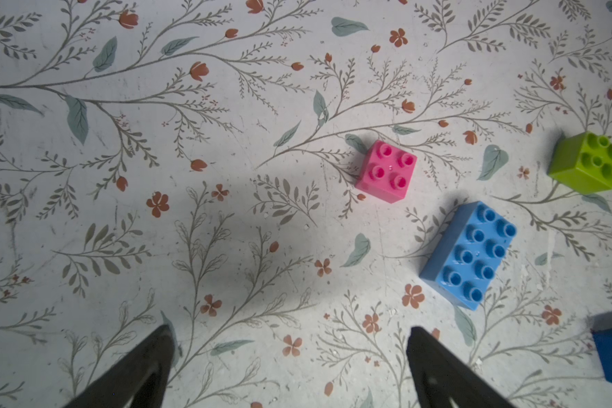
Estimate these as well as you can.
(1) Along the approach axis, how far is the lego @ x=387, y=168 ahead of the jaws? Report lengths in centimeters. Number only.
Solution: 9.4
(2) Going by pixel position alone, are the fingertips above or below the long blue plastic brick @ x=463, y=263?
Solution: below
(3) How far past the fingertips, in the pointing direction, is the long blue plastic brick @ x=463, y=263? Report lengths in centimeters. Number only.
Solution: 5.8
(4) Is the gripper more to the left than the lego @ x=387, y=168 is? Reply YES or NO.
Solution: YES
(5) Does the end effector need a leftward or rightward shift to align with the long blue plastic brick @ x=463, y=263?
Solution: right
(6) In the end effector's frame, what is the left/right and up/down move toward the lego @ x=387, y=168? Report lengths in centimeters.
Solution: right: 6.5, then up: 3.7
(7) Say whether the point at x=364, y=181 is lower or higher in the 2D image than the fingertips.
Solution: higher
